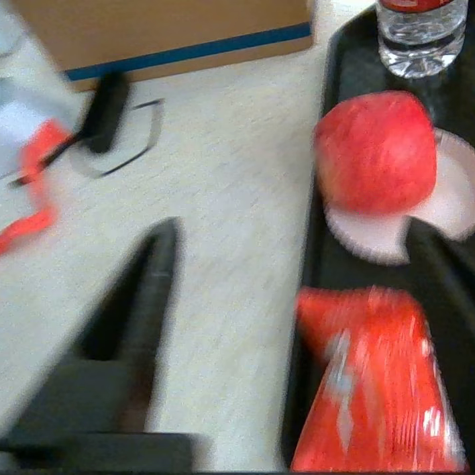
<question>What depth does the camera see the red apple at (376,149) at?</question>
<answer>24.2 cm</answer>
<question>What does the red apple at (376,149) measure across?</question>
<answer>7.0 cm</answer>
<question>What's the length of the vector from the red apple at (376,149) to the pale round paper cup at (370,235)?</question>
<answer>6.5 cm</answer>
<question>How far does the pale round paper cup at (370,235) lie from the point of view of this shot?</question>
<answer>28.6 cm</answer>
